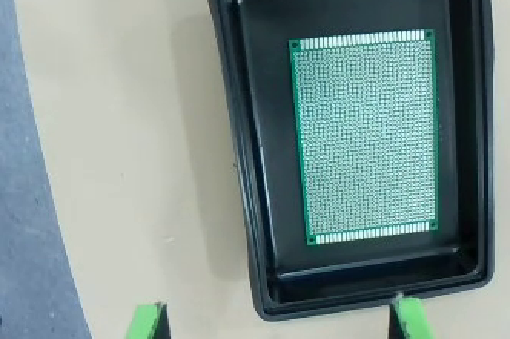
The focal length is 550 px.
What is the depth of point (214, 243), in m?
0.32
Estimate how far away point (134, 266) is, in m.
0.32
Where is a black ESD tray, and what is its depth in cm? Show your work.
Location: (271, 3)
Edge pixels: (236, 146), (491, 110)
Size in the image = √((491 - 236)² + (146 - 110)²) = 258 px
Real size ≈ 13.2 cm
Depth = focal length · real size / size in the image = 550 · 13.2 / 258 = 28.1 cm
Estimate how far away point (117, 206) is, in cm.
31.2
